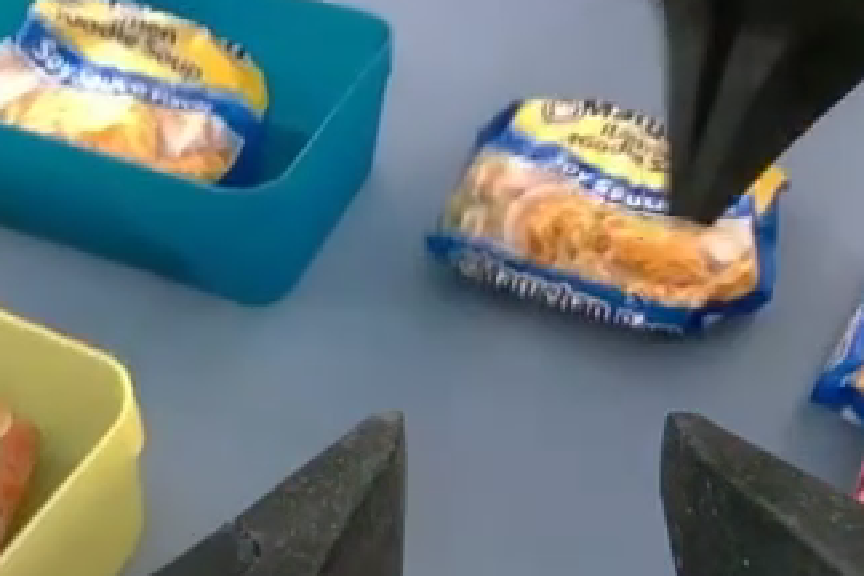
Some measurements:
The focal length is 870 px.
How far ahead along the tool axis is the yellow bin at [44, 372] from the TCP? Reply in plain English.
13.4 centimetres from the fingertips.
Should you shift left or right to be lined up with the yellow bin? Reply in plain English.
That's left.
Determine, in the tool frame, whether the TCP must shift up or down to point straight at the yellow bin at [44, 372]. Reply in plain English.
Move the gripper down.
